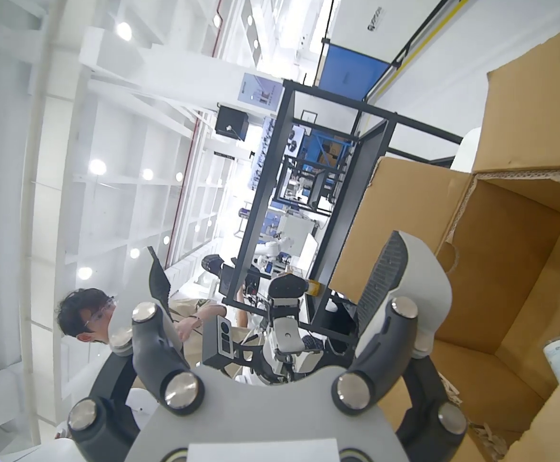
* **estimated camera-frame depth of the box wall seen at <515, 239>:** 0.28 meters.
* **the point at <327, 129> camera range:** 1.04 meters.
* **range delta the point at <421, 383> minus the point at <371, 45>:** -2.51 meters.
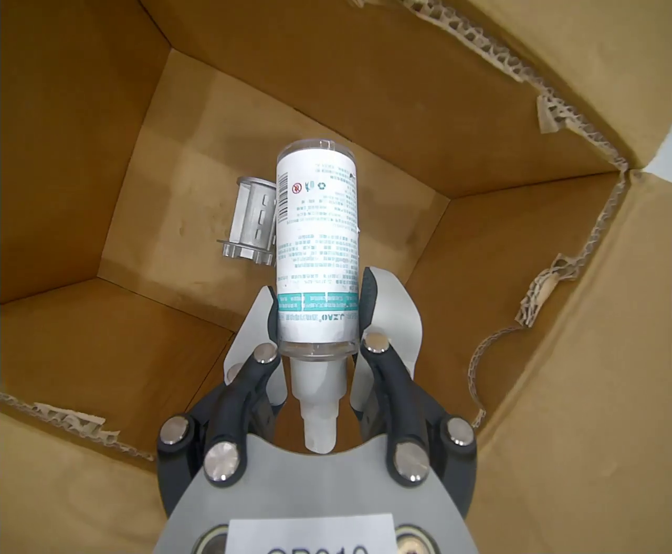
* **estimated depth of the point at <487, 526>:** 0.13 meters.
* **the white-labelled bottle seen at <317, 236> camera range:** 0.11 meters.
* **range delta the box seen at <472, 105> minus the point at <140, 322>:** -0.09 meters.
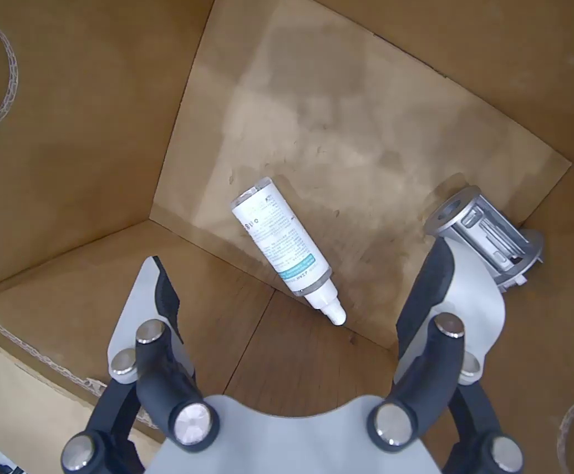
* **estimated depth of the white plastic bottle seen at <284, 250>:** 0.21 meters.
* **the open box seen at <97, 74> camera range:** 0.14 meters.
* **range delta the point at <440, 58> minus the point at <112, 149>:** -0.03 meters.
